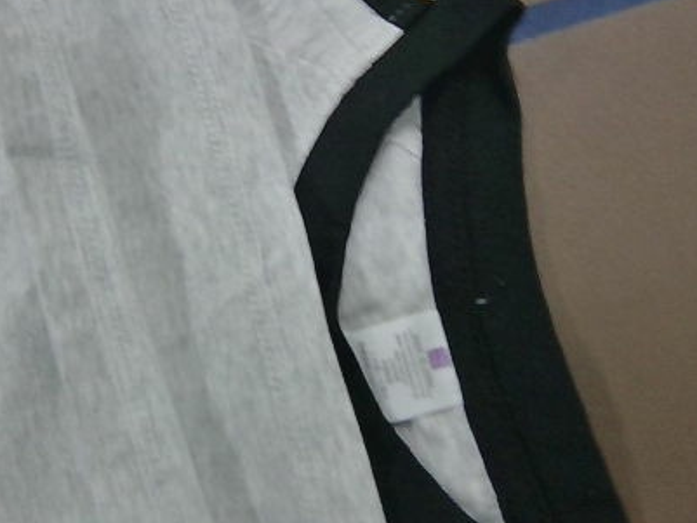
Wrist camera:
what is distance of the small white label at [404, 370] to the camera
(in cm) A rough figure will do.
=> 22 cm.
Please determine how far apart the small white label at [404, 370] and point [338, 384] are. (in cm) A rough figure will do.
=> 2 cm.
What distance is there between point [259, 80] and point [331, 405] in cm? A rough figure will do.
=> 10 cm.
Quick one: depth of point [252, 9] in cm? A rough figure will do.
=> 24 cm.
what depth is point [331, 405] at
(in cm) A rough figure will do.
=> 22 cm.
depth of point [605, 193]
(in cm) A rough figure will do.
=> 22 cm.
